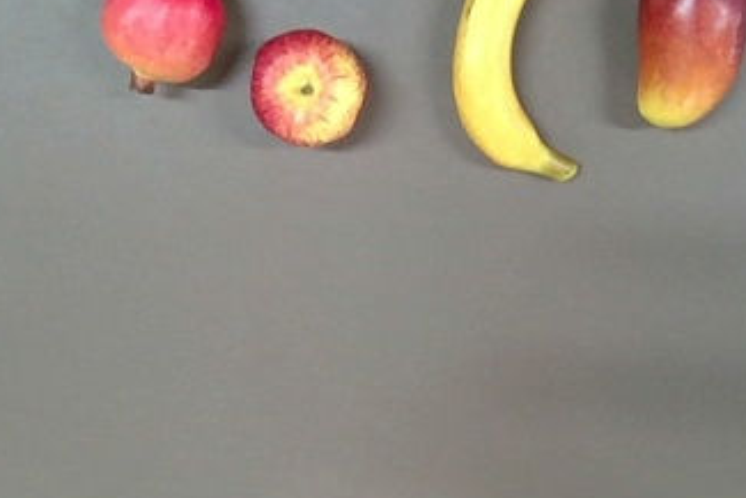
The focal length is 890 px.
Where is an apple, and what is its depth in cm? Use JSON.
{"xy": [308, 81], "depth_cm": 54.7}
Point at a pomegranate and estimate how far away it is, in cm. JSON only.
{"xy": [166, 5], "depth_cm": 53.5}
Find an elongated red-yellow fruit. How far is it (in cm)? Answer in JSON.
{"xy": [696, 1], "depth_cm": 52.5}
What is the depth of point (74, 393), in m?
0.662
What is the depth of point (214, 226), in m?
0.630
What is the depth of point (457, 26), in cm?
59.4
